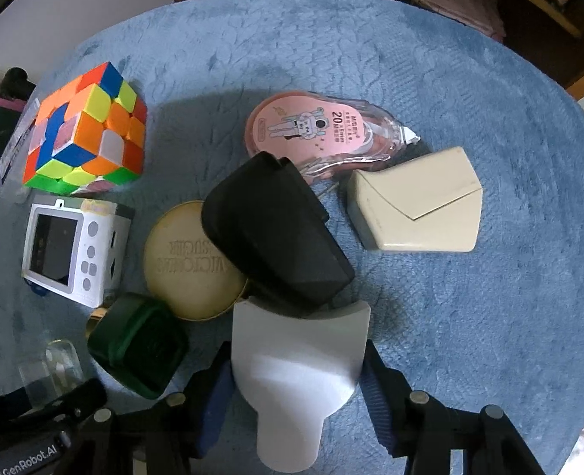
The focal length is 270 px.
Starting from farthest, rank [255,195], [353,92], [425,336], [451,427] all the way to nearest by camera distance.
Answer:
1. [353,92]
2. [425,336]
3. [255,195]
4. [451,427]

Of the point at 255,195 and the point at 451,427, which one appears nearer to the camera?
the point at 451,427

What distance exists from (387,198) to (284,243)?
4.3cm

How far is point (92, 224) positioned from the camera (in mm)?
109

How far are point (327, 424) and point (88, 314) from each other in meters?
0.152

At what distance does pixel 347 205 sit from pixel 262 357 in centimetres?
7.2

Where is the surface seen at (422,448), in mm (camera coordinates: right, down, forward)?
(34, 53, 46)

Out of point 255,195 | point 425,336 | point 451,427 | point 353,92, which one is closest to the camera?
point 451,427

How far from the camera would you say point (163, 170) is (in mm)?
130

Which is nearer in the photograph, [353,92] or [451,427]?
[451,427]

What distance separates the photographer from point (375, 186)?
0.318ft

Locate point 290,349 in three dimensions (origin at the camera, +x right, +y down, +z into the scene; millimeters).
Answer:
(-1, 42, 94)

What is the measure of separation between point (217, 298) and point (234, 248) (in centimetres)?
3.1

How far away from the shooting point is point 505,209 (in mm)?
114

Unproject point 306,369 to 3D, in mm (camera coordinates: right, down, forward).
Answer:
(6, 50, 93)

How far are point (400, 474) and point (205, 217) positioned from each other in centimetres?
16.7

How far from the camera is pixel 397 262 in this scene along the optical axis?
4.53 inches

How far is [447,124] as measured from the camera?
12.3cm

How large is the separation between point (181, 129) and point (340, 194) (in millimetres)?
95

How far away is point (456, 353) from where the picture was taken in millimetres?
106

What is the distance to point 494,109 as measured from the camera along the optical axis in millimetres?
123

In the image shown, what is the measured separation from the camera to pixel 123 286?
0.405ft

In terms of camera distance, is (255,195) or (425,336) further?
(425,336)
